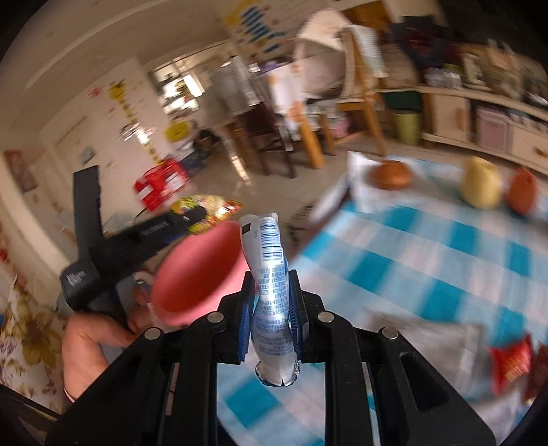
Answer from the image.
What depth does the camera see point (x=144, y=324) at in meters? about 0.15 m
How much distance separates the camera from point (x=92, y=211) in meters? about 0.13 m
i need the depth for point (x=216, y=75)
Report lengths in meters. about 1.12 m
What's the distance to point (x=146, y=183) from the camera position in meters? about 2.55 m
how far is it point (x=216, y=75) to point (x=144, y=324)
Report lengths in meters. about 1.48 m
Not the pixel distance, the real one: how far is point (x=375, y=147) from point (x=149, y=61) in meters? about 3.70 m
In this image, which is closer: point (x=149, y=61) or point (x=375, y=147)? point (x=375, y=147)
